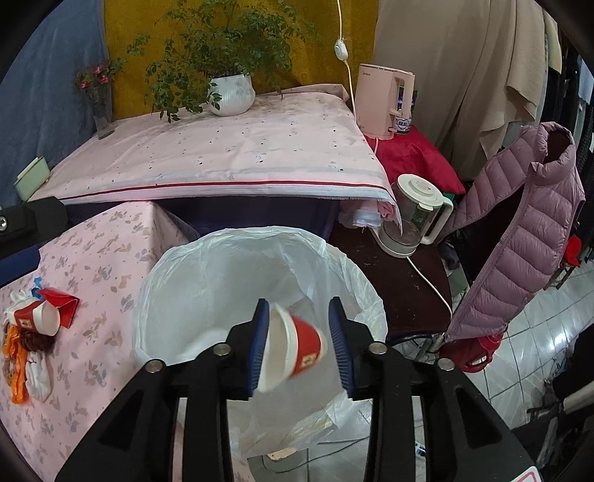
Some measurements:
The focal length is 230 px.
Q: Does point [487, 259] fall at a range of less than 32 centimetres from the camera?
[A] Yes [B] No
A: B
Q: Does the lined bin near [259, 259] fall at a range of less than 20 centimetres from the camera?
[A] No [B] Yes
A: A
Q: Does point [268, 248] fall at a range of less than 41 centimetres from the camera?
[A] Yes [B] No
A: A
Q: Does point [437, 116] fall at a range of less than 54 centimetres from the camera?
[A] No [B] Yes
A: A
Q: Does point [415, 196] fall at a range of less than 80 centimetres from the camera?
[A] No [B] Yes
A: B
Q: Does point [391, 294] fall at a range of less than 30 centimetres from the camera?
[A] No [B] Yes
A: A
